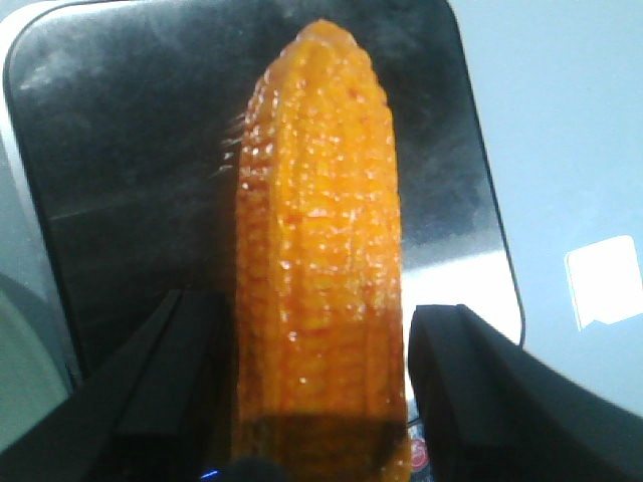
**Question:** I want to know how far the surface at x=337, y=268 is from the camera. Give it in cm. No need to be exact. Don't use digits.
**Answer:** Eleven centimetres

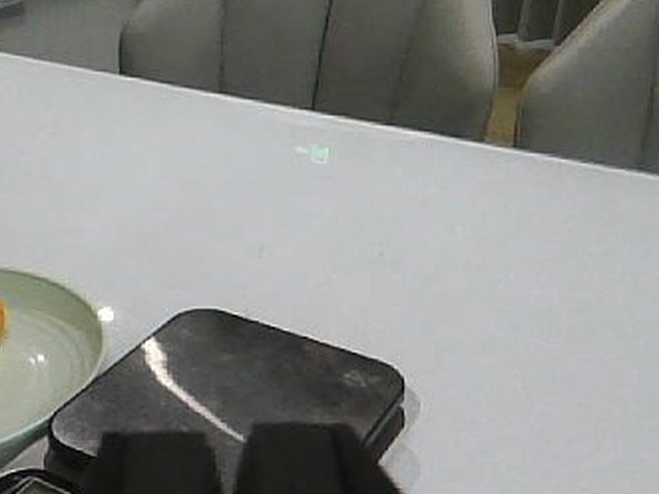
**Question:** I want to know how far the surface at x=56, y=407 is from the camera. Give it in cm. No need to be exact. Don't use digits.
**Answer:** Fifty centimetres

